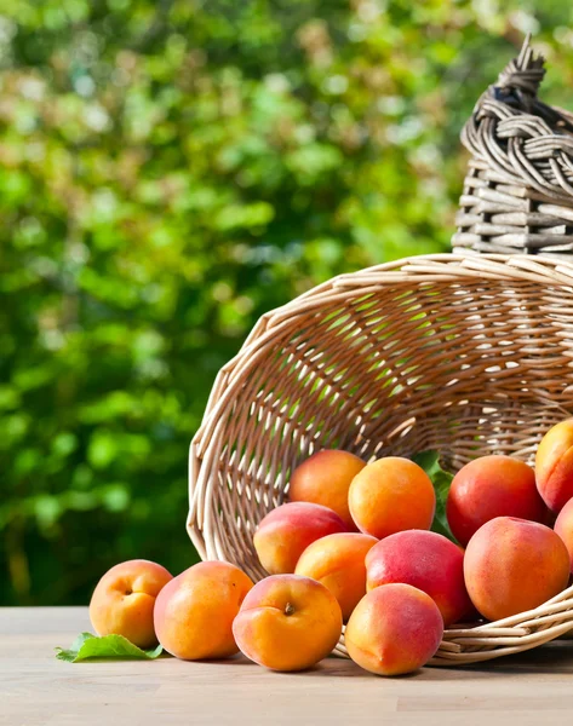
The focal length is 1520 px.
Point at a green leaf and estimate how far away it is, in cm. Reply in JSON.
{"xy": [104, 649], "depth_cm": 74.8}
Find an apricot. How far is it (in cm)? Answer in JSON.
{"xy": [288, 622], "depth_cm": 69.0}
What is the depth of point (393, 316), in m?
0.850
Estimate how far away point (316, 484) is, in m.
0.831
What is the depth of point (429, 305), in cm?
84.2
